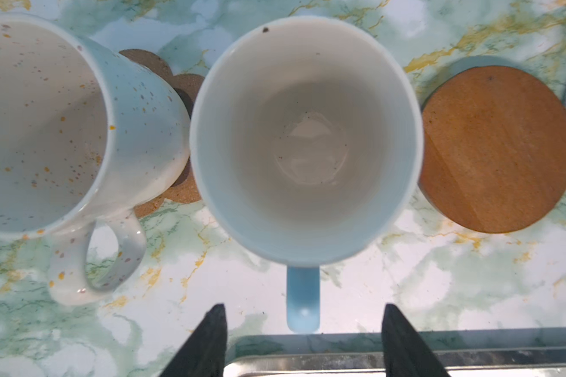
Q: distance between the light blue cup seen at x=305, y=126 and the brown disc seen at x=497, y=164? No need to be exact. Approx. 5 inches
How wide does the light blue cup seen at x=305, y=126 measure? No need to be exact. Approx. 3 inches
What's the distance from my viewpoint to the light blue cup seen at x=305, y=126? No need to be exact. Approx. 8 inches
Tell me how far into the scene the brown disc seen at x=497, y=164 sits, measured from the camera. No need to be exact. Approx. 8 inches
